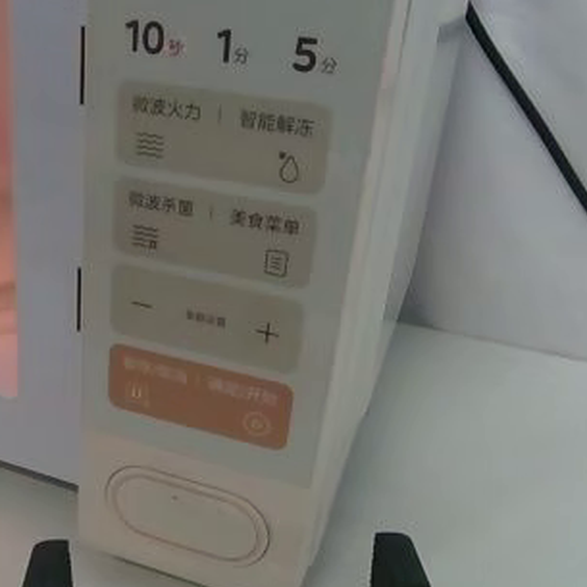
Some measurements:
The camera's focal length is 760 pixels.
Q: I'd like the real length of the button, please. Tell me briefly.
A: Around 57 mm long.
